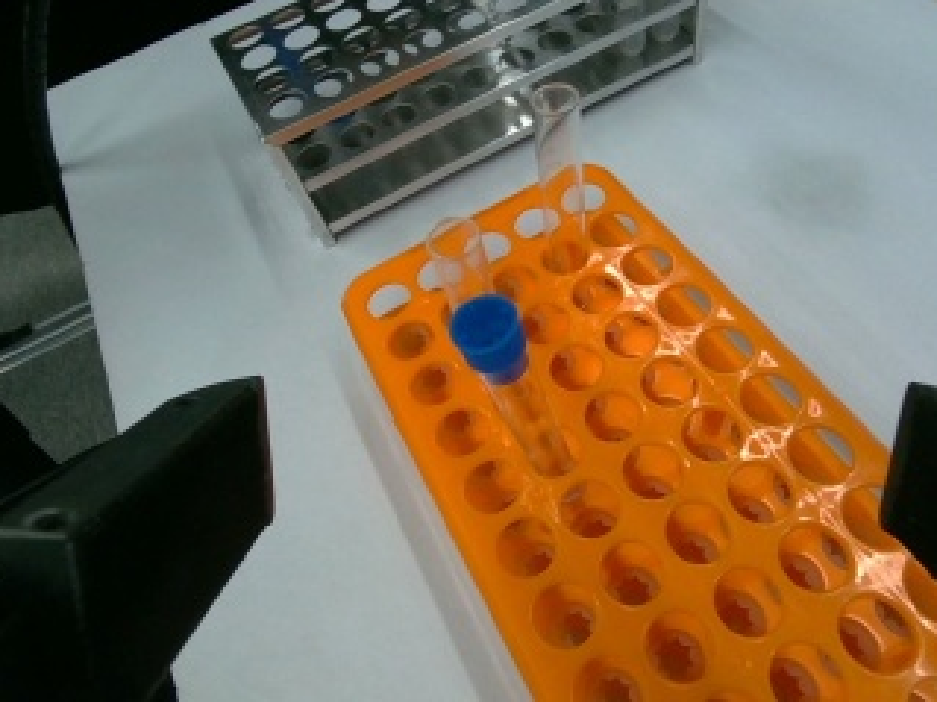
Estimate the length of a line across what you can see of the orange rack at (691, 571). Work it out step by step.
Real size ≈ 12.4 cm
Opposite edges: (498, 625), (835, 400)
Size in pixels = sqrt((835 - 498)^2 + (625 - 400)^2) = 405 px
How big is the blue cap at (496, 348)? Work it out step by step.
Real size ≈ 2.1 cm
Opposite edges: (473, 301), (512, 380)
Size in pixels = sqrt((512 - 473)^2 + (380 - 301)^2) = 88 px
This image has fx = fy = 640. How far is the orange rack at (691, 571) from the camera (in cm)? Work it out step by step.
Depth = focal length * real size / size in pixels = 640 * 12.4 / 405 = 19.6 cm
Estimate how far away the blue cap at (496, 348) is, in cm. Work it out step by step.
Depth = focal length * real size / size in pixels = 640 * 2.1 / 88 = 15.3 cm
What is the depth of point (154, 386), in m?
0.309
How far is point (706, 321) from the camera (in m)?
0.222
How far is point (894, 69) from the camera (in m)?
0.346
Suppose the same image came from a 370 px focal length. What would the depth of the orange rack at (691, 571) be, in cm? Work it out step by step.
Depth = focal length * real size / size in pixels = 370 * 12.4 / 405 = 11.3 cm
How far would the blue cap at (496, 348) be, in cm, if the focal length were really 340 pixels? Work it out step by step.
Depth = focal length * real size / size in pixels = 340 * 2.1 / 88 = 8.1 cm
